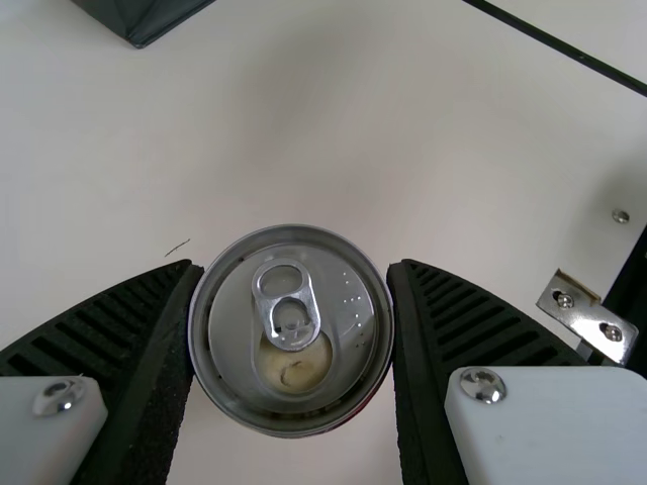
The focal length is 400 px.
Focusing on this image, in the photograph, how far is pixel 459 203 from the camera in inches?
12.95

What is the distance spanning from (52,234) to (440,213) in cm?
30.9

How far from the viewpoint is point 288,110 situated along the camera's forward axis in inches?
14.19

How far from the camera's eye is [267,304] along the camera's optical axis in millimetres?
104

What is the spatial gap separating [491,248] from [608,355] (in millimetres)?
111

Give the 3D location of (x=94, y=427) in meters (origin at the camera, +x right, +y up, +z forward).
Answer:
(-0.039, -0.033, 0.066)

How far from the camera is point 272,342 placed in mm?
102

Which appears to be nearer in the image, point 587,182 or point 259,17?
point 587,182

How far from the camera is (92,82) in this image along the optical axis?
366mm

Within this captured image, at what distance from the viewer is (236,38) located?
1.294 ft

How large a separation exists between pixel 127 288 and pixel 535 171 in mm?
345

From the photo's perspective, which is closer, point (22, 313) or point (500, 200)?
point (22, 313)

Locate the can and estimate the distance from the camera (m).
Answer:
(291,332), 0.103 m

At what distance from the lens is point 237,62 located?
0.382m

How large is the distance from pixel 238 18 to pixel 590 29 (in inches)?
14.76

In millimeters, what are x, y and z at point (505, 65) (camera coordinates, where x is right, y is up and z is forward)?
(183, 172, 393)

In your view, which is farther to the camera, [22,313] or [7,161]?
[7,161]

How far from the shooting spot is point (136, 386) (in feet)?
0.254
